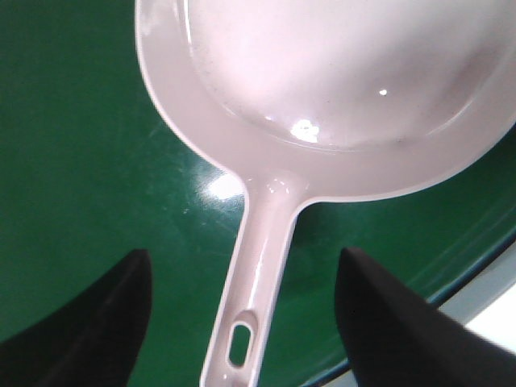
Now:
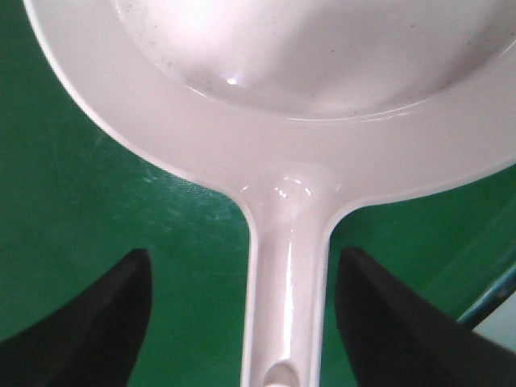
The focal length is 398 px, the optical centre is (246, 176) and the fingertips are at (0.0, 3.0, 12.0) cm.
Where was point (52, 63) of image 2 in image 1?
[144, 76]
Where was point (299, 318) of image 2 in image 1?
[265, 280]
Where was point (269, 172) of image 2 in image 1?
[265, 173]
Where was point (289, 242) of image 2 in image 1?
[268, 224]
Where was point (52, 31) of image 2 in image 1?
[149, 56]
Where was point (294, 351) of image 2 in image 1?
[258, 302]
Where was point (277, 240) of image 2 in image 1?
[261, 220]
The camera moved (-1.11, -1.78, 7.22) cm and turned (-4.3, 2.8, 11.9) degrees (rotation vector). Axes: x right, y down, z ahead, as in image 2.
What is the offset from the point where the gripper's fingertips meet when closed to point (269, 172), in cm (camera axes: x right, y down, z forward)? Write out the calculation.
Match in image 1: (265, 173)
Lens distortion: small
Corrected for the turn = (265, 173) rotated by (4.3, -2.8, -11.9) degrees = (242, 141)
Shift in y = 141 - 172 = -31 px
Pixels from centre = 141 - 176 = -35 px
Depth = (focal length · move down - pixels from centre · move ahead) / shift = (398 · (-1.78) - (-35) · 7.22) / (-31) = (-708.44 - (-252.7)) / (-31) = -455.74 / (-31) = 14.7 cm
Right of the camera = (x - centre x) · depth / focal length = (269 - 246) · 14.7 / 398 = 0.8 cm
Down from the camera = (y - centre y) · depth / focal length = (172 - 176) · 14.7 / 398 = -0.1 cm
From the fingertips = (right, down, depth) - fingertips = (0.8, -0.1, 14.7) - (0.0, 3.0, 12.0) = (0.8, -3.1, 2.7) cm
Between the fingers? no
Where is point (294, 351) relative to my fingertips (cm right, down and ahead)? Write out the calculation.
Match in image 1: (258, 302)
Lens distortion: small
Corrected for the turn = (258, 302) rotated by (4.3, -2.8, -11.9) degrees = (261, 267)
Shift in y = 267 - 351 = -84 px
Pixels from centre = 267 - 176 = 91 px
Depth = (focal length · move down - pixels from centre · move ahead) / shift = (398 · (-1.78) - 91 · 7.22) / (-84) = (-708.44 - 657.02) / (-84) = -1365.46 / (-84) = 16.3 cm
Right of the camera = (x - centre x) · depth / focal length = (294 - 246) · 16.3 / 398 = 2.0 cm
Down from the camera = (y - centre y) · depth / focal length = (351 - 176) · 16.3 / 398 = 7.2 cm
From the fingertips = (right, down, depth) - fingertips = (2.0, 7.2, 16.3) - (0.0, 3.0, 12.0) = (2.0, 4.2, 4.3) cm
Between the fingers? no
